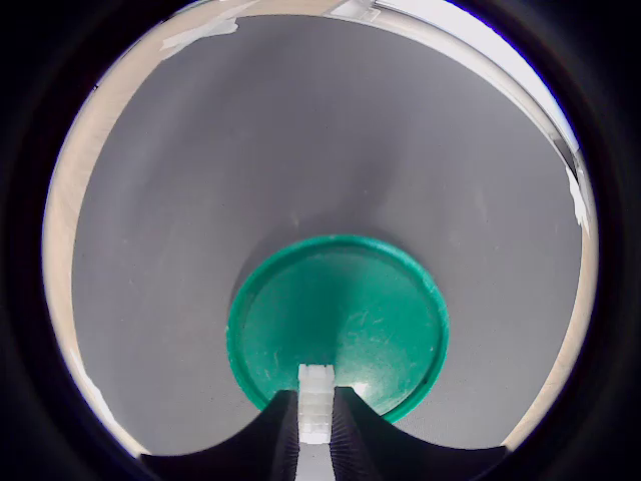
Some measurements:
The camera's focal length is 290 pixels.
Operator: Does the surface at <327, 332> fall at a range of less than 210 millimeters from the camera?
Robot: Yes.
Operator: Point to the green lid.
Robot: <341, 321>
Operator: What is the distance between the camera and the surface at <361, 182>? (in millimetres) A rough figure will do.
Robot: Approx. 107 millimeters.
